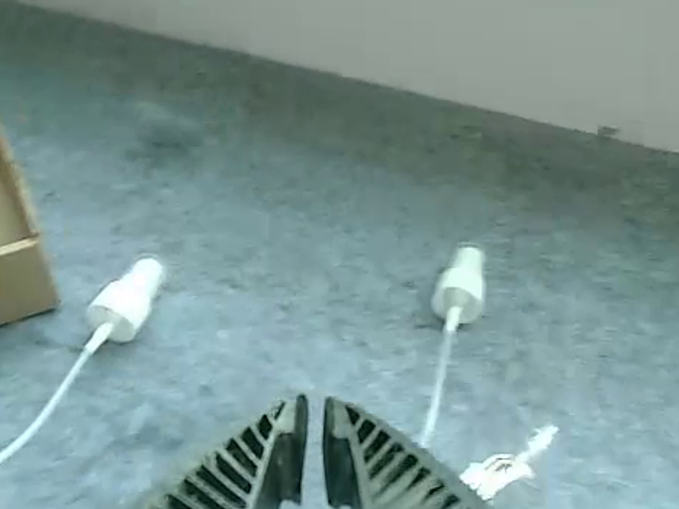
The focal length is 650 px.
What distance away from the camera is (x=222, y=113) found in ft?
1.421

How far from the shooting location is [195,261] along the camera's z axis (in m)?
0.332

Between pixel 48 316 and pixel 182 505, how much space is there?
0.239 m

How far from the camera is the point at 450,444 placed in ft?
0.856

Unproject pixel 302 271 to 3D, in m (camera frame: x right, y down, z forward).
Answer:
(-0.019, 0.009, 0.330)

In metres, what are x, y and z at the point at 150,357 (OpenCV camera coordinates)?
(-0.083, 0.045, 0.287)

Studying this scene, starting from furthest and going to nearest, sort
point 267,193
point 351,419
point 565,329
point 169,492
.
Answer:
point 267,193
point 565,329
point 351,419
point 169,492

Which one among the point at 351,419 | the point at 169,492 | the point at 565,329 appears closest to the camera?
the point at 169,492

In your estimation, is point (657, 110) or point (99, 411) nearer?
point (99, 411)

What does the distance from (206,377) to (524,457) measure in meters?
0.136

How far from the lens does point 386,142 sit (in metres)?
0.417

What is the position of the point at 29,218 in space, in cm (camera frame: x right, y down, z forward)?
(-13.2, -1.5, 28.5)

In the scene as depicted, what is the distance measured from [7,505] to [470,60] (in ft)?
1.187

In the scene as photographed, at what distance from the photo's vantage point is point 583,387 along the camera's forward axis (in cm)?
28.4

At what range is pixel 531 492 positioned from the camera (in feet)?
0.810

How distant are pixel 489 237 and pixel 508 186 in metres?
0.050

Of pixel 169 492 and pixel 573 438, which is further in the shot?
pixel 573 438

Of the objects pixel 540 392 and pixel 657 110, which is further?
pixel 657 110

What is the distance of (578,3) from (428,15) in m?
0.092

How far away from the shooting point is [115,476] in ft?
0.805

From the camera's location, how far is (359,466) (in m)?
0.102

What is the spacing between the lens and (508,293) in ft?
1.066

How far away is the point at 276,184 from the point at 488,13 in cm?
17.3
